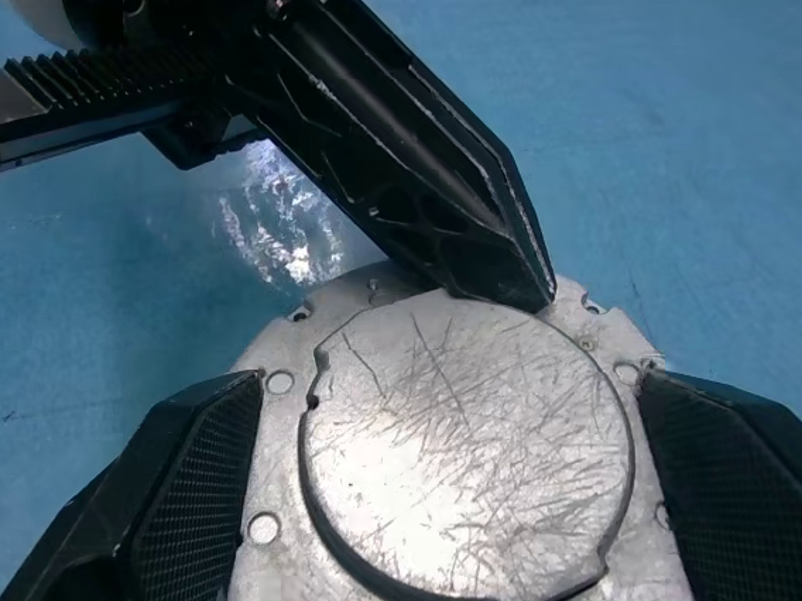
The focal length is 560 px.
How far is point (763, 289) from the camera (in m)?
0.169
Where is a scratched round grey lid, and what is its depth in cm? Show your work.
Pixel: (468, 446)
Edge pixels: (305, 422), (626, 499)
Span in the image = √((626 − 305)² + (499 − 422)²) = 330 px
Physical span ≈ 5.2 cm
Depth = focal length × physical span / span in the image = 560 × 5.2 / 330 = 8.8 cm
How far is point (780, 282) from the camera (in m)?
0.171
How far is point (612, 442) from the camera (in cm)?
8.8
